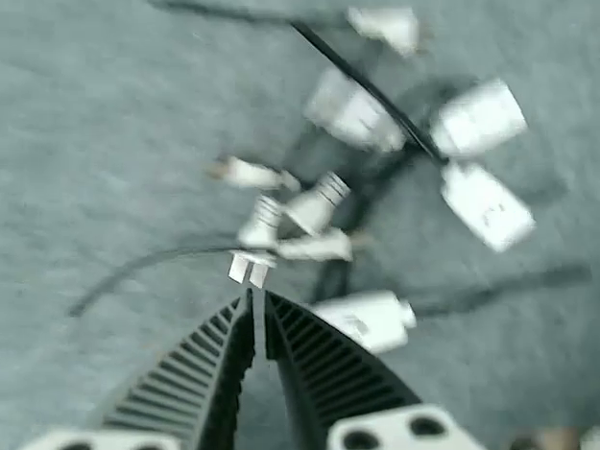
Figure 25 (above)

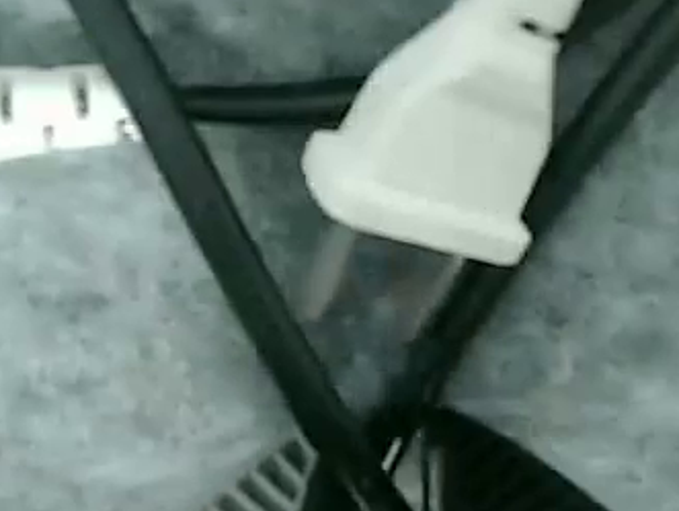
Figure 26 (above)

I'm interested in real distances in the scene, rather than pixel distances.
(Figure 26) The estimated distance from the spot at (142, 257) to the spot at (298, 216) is 2.0 cm.
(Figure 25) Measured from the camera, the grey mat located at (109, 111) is 26.1 cm away.
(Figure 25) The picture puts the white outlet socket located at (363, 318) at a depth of 25.5 cm.
